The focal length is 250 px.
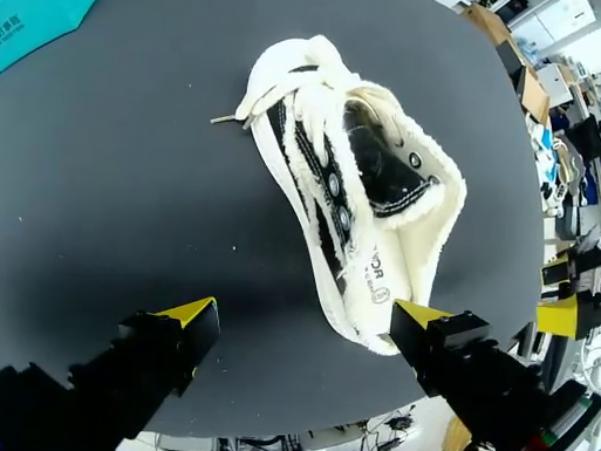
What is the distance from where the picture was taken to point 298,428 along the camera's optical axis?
18.6 centimetres

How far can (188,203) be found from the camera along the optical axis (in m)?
0.177

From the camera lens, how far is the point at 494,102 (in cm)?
30.2

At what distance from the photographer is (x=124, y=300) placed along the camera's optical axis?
15.8cm

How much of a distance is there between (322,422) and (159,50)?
40.9 cm

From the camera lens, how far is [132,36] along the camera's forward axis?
16.3 cm

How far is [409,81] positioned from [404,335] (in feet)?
0.920

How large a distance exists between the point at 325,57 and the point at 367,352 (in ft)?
0.798

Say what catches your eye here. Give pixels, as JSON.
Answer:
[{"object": "box", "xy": [29, 6]}]

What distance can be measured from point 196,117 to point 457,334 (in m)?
0.221

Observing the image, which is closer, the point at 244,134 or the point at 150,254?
the point at 150,254

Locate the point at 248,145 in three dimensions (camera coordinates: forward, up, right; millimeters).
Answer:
(191, 64, -42)

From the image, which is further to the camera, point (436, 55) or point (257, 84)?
point (436, 55)

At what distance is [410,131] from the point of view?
12.4 cm

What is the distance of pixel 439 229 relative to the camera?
12.9 centimetres

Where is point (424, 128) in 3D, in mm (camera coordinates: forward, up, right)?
(240, 109, 141)

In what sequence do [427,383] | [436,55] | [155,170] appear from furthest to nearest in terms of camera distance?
[436,55] → [155,170] → [427,383]

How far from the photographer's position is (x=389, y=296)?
0.524 ft
